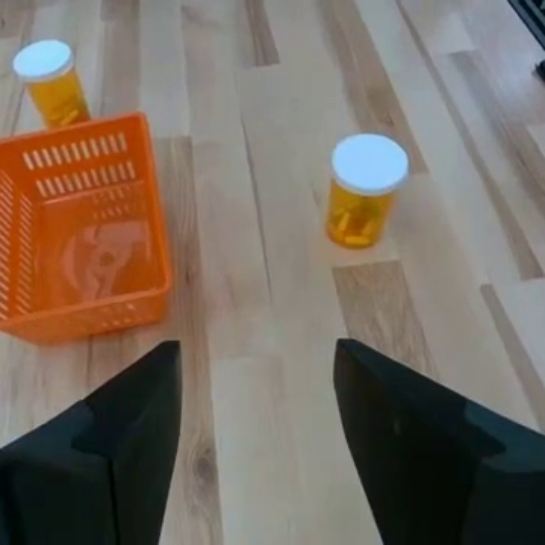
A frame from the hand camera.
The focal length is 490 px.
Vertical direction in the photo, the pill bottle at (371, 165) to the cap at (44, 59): up.
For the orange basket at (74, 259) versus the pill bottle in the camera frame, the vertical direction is down.
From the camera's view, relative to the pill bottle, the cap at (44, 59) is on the left.
